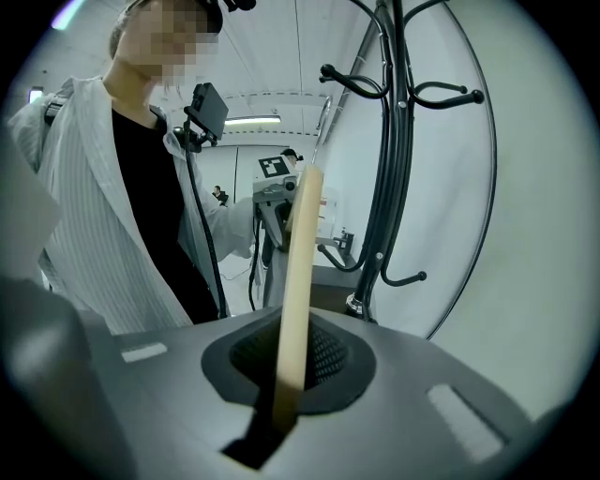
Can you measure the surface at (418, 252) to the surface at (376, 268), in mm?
408 mm
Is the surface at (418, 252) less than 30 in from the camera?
yes
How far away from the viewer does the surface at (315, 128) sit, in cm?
310 cm
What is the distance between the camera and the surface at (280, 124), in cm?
299 cm
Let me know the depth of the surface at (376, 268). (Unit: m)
0.24 m
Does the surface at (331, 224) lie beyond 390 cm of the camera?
no
